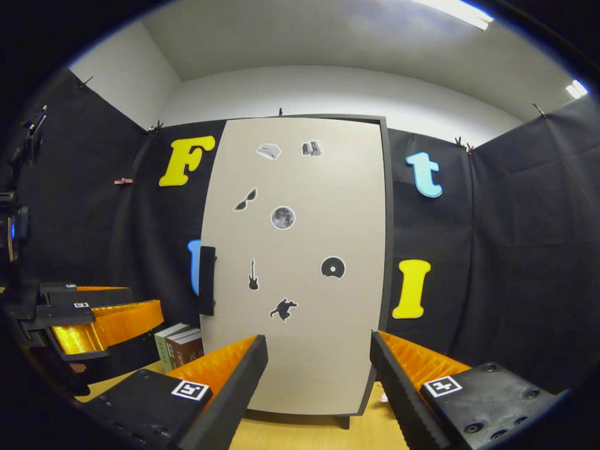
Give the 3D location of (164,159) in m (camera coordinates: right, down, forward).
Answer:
(-0.662, -0.370, 0.893)

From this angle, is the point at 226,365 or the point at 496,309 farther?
the point at 496,309

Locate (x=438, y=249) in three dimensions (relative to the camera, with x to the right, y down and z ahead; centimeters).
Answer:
(48.9, 9.4, 66.8)

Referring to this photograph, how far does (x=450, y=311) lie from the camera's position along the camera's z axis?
1.974ft

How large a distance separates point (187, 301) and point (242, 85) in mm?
1378

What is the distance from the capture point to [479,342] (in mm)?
485

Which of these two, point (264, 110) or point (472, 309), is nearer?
point (472, 309)

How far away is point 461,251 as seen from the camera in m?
0.642

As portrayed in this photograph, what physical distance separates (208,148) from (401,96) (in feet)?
3.379

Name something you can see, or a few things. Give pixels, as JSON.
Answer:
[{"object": "cabinet", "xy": [300, 259]}]

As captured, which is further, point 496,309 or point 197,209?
point 197,209

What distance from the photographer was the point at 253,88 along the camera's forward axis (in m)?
1.081

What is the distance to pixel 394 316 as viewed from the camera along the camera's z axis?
648 mm

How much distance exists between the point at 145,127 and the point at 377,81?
1.328 meters

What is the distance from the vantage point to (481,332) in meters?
0.493

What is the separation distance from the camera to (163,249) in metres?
0.774

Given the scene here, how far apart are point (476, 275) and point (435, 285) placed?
6.74 inches

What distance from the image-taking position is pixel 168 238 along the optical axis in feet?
2.591
